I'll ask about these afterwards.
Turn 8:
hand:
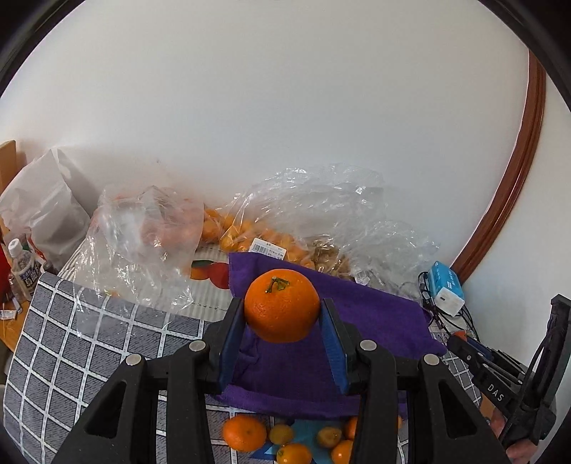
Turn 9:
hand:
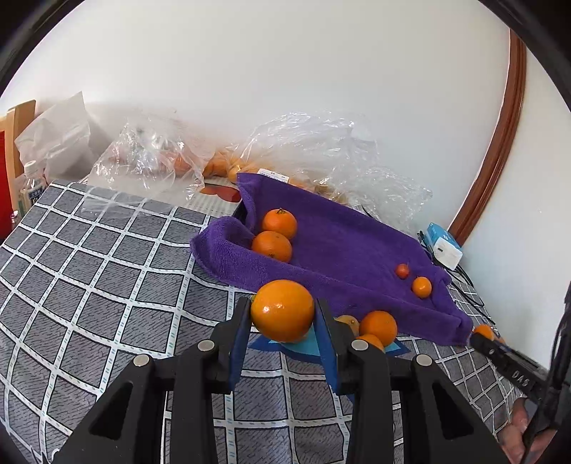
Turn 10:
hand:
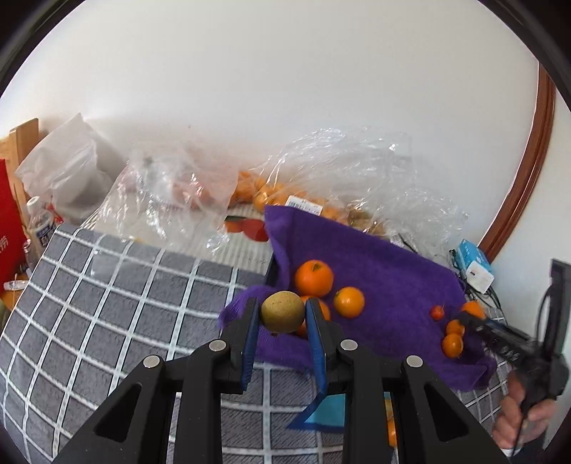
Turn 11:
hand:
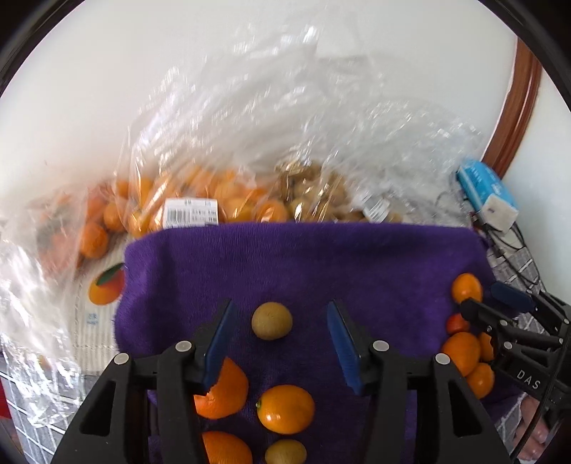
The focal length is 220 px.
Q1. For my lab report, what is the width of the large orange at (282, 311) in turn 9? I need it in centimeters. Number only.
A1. 3.1

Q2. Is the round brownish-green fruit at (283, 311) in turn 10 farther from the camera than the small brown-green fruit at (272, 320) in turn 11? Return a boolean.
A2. False

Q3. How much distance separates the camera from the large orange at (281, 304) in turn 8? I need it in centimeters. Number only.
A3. 10.0

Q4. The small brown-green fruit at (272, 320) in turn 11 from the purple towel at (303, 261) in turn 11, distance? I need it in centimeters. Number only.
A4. 5.8

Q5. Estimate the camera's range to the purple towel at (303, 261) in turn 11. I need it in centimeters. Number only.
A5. 17.7

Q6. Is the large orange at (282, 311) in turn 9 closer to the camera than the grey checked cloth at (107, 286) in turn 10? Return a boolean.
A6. True

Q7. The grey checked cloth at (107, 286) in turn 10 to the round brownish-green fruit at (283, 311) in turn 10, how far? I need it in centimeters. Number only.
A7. 18.6

